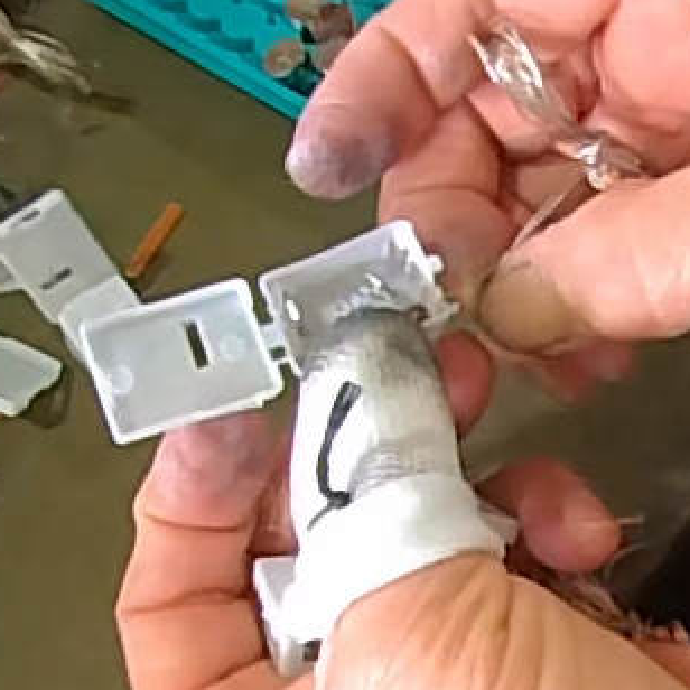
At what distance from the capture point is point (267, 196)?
0.997 feet

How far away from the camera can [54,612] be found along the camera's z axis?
25.3 centimetres

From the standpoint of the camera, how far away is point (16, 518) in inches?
10.39

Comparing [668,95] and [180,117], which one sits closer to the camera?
[668,95]

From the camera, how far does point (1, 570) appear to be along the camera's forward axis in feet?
0.85

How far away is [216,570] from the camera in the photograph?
0.20 metres

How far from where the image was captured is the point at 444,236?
20.4 cm

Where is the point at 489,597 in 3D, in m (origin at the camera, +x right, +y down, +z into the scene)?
(0.018, 0.031, 0.153)

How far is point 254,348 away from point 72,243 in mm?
95

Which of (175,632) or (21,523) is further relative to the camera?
(21,523)

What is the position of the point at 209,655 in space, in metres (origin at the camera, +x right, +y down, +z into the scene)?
(-0.021, 0.048, 0.191)

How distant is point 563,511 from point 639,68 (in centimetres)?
7.0

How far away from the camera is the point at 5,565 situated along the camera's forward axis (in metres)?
0.26

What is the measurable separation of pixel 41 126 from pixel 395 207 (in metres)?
0.14

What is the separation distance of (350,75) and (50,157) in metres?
0.14

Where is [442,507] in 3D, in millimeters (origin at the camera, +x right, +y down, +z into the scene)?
(12, 21, 159)

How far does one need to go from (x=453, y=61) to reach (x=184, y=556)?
8.9 cm

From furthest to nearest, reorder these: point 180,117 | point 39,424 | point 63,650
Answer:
point 180,117 → point 39,424 → point 63,650

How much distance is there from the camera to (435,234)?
0.20m

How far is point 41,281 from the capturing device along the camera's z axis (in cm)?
27.7

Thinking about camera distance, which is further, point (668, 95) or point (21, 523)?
point (21, 523)

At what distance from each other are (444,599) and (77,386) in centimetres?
14.6

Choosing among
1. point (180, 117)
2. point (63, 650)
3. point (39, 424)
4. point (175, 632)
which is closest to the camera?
point (175, 632)
